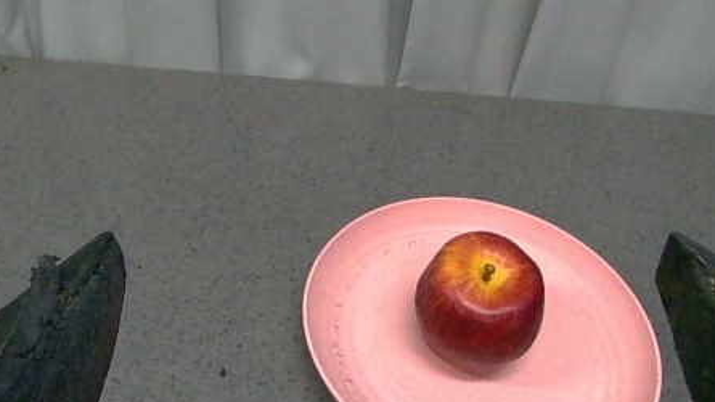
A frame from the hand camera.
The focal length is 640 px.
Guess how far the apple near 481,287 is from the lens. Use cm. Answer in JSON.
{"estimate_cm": 37.8}
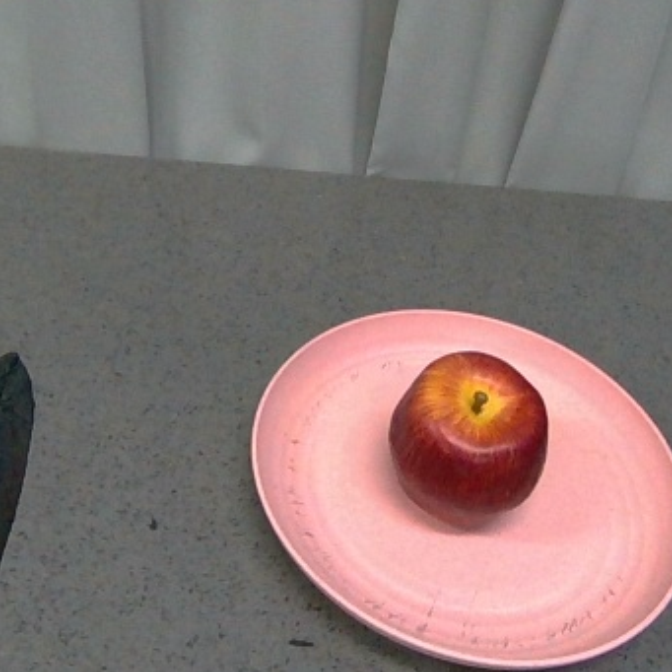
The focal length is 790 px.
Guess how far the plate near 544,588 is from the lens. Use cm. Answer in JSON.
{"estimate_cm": 38.2}
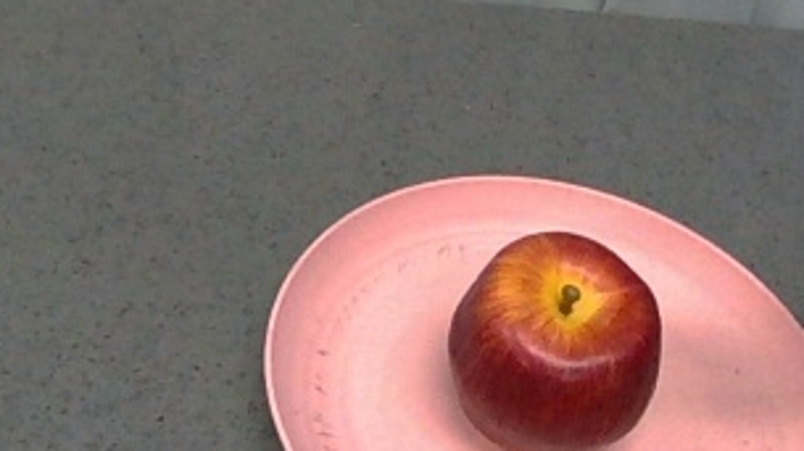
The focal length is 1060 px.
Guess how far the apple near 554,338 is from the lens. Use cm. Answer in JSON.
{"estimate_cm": 37.2}
